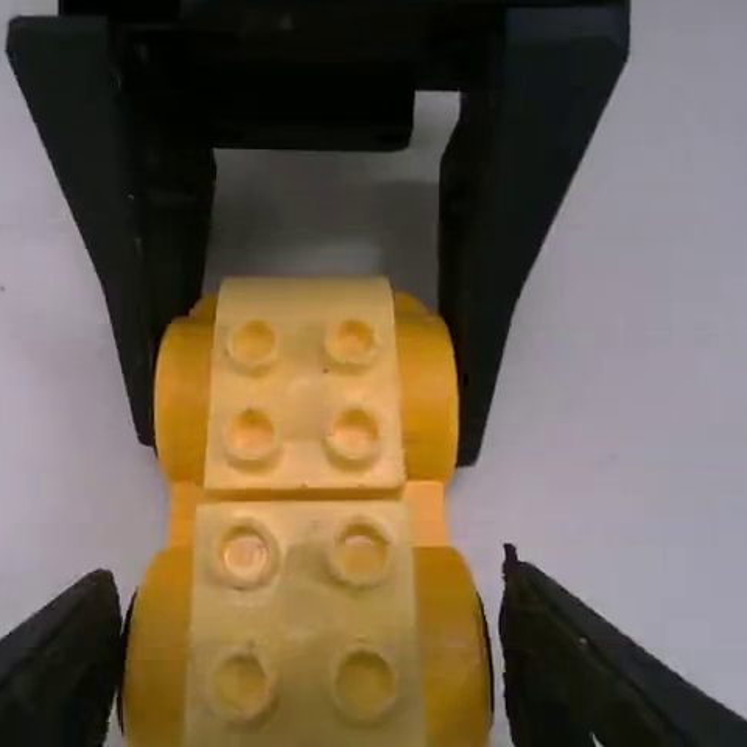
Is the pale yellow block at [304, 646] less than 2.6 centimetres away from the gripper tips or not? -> Yes.
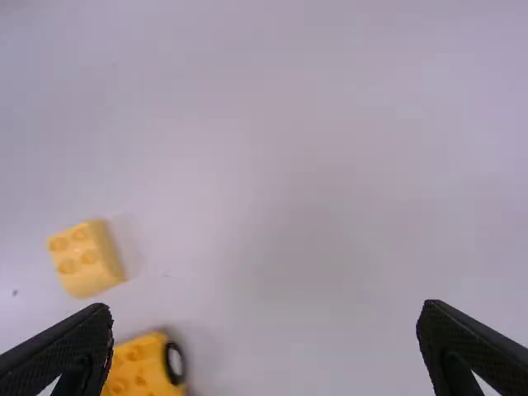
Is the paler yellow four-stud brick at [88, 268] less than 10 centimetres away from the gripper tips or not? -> No.
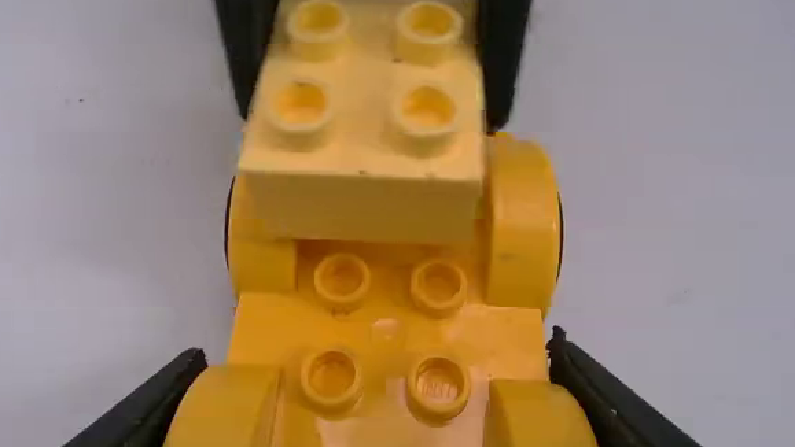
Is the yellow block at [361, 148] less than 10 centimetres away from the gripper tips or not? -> Yes.
